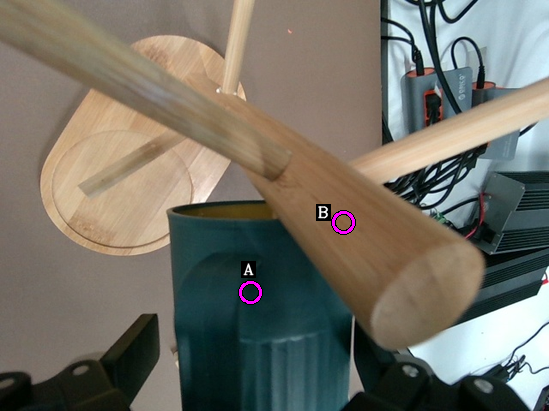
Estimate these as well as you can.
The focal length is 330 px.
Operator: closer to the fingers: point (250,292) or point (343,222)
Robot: point (250,292)
